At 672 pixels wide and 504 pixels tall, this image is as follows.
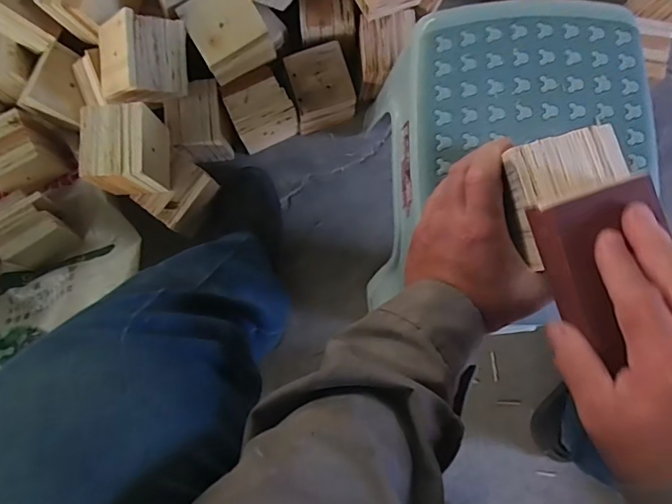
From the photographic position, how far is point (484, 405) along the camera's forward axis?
725 mm

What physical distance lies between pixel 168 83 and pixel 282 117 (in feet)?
0.54

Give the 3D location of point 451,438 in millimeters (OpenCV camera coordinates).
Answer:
(76, 124, 322)

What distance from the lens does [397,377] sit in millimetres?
299

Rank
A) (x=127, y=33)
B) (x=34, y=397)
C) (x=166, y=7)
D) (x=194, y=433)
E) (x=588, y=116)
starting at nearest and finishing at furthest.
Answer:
(x=34, y=397)
(x=194, y=433)
(x=588, y=116)
(x=127, y=33)
(x=166, y=7)

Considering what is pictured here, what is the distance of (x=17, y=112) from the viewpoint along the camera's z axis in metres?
0.71

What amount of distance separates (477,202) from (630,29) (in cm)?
25.6

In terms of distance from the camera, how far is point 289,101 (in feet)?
2.25

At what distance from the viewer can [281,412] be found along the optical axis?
0.992ft

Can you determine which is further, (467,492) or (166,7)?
(467,492)

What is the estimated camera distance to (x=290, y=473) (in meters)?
0.23

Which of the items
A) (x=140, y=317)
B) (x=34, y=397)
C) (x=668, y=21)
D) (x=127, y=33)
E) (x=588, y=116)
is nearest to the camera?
(x=34, y=397)

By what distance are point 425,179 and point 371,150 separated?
1.065ft

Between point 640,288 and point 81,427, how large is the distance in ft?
1.01

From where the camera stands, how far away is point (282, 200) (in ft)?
2.48

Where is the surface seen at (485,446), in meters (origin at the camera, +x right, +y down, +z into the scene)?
(0.221, 0.288, 0.720)

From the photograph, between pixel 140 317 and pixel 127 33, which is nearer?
pixel 140 317

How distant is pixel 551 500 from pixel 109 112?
817 millimetres

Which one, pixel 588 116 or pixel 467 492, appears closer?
pixel 588 116

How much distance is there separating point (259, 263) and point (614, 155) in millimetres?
395

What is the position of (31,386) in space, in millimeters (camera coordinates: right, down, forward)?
(-153, 67, 231)

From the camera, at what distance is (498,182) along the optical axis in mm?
368

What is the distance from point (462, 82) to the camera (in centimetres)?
45.9
